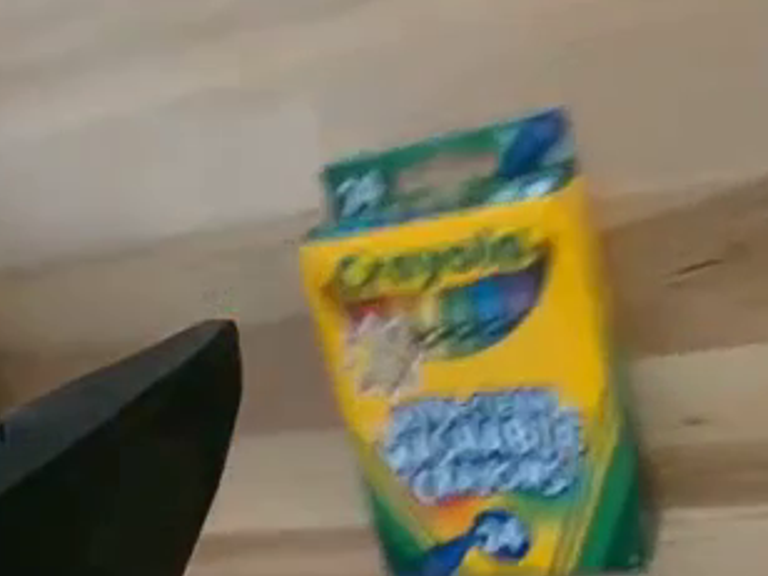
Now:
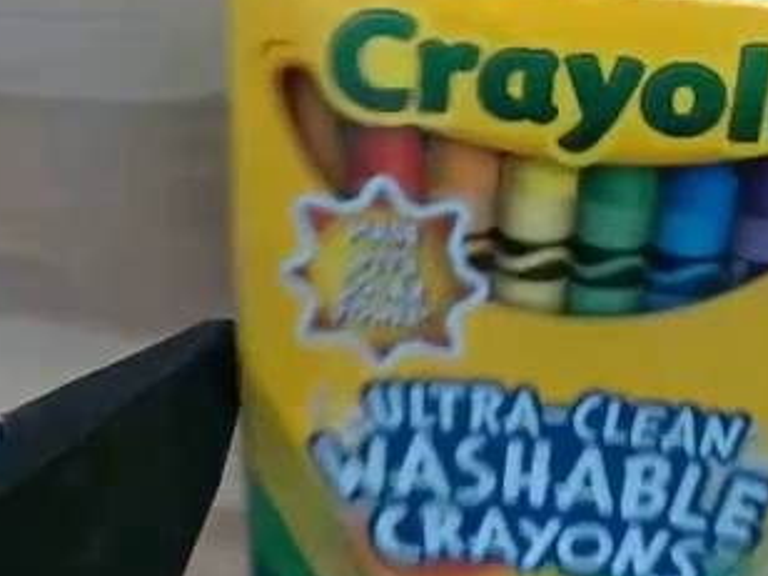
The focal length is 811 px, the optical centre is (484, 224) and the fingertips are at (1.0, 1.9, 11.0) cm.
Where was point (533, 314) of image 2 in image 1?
[441, 360]
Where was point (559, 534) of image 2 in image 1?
[491, 470]
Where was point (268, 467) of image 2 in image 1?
[363, 465]
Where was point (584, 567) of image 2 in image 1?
[510, 487]
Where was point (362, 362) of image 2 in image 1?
[384, 401]
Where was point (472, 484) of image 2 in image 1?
[445, 452]
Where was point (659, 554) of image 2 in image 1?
[540, 471]
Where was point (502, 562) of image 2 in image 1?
[474, 492]
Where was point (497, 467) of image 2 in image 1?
[450, 440]
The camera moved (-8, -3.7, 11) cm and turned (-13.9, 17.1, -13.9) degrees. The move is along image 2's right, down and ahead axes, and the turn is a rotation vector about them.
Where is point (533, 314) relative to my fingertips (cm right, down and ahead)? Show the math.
In image 1: (441, 360)
Lens distortion: small
Corrected for the turn = (441, 360) rotated by (13.9, -17.1, 13.9) degrees = (180, 119)
Shift in x = 180 - 533 = -353 px
Pixels from centre = 180 - 484 = -304 px
Depth = (focal length * move right - pixels from centre * move ahead) / shift = (811 * (-8) - (-304) * 11) / (-353) = (-6488 - (-3344)) / (-353) = -3144 / (-353) = 8.9 cm
Right of the camera = (x - centre x) * depth / focal length = (533 - 484) * 8.9 / 811 = 0.5 cm
Down from the camera = (y - centre y) * depth / focal length = (314 - 224) * 8.9 / 811 = 1.0 cm
From the fingertips = (right, down, depth) - fingertips = (0.5, 1.0, 8.9) - (1.0, 1.9, 11.0) = (-0.5, -0.9, -2.1) cm
Would closing now pinch that exact spot? maybe
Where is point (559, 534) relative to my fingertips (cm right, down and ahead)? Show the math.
In image 1: (491, 470)
Lens distortion: small
Corrected for the turn = (491, 470) rotated by (13.9, -17.1, 13.9) degrees = (211, 238)
Shift in x = 211 - 559 = -348 px
Pixels from centre = 211 - 484 = -273 px
Depth = (focal length * move right - pixels from centre * move ahead) / shift = (811 * (-8) - (-273) * 11) / (-348) = (-6488 - (-3003)) / (-348) = -3485 / (-348) = 10.0 cm
Right of the camera = (x - centre x) * depth / focal length = (559 - 484) * 10.0 / 811 = 0.9 cm
Down from the camera = (y - centre y) * depth / focal length = (534 - 224) * 10.0 / 811 = 3.8 cm
From the fingertips = (right, down, depth) - fingertips = (0.9, 3.8, 10.0) - (1.0, 1.9, 11.0) = (-0.1, 1.9, -1.0) cm
Would closing now pinch that exact spot? maybe
